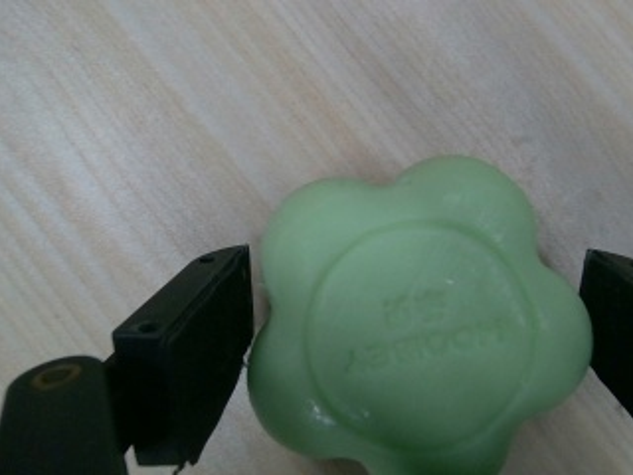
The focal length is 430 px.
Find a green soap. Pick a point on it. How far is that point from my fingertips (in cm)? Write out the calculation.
Where the fingertips would meet: pixel (405, 262), depth ≈ 11.2 cm
Green soap: pixel (422, 343), depth ≈ 7.2 cm
Ahead = object depth − fingertip depth = 7.2 − 11.2 = -4.0 cm
Right of the fingertips ≈ 0.0 cm
Down from the fingertips ≈ 1.1 cm
Straight-line distance = √(ahead² + right² + down²) = √((-4.0)² + 0.0² + 1.1²) = 4.1 cm
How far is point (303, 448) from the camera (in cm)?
7.6
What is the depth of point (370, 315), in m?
0.072
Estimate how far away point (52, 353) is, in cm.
10.6
